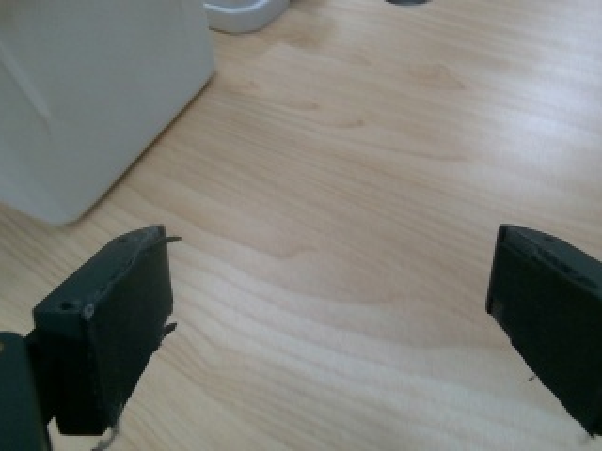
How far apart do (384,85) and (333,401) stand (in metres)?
0.205

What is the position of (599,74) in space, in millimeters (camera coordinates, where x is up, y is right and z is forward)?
(102, 200, 274)

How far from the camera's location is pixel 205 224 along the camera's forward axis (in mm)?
223

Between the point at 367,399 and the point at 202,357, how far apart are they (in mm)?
74

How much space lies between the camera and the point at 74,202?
0.214 meters

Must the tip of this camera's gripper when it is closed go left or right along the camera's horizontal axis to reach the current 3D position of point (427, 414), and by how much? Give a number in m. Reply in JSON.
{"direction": "right", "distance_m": 0.044}

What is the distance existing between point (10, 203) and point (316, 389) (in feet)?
0.614

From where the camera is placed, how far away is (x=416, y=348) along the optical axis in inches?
7.14

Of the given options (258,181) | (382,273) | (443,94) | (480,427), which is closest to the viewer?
(480,427)

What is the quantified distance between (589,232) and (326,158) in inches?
5.66

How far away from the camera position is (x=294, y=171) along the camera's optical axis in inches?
9.46

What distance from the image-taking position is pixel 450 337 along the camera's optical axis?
0.183m

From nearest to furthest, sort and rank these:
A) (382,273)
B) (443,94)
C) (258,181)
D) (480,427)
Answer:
(480,427) < (382,273) < (258,181) < (443,94)

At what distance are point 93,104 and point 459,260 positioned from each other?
200 mm

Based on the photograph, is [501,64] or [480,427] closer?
[480,427]

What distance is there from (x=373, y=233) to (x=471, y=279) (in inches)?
2.05

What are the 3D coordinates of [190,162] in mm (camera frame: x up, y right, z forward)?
(38, -67, 248)

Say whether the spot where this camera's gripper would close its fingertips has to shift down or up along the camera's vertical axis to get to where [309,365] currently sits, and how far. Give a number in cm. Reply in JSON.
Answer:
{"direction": "down", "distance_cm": 5.5}

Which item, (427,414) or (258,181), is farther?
(258,181)

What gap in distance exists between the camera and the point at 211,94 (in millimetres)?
281

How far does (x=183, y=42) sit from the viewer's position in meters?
0.247

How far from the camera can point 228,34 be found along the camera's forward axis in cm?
31.9

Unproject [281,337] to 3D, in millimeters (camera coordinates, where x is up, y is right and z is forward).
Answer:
(-51, -9, 187)

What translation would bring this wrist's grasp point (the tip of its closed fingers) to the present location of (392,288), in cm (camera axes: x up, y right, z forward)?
(-2.4, 3.6, 8.5)

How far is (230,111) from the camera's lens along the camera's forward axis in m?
0.271

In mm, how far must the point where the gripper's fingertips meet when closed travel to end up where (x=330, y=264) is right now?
95

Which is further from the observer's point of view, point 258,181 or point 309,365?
point 258,181
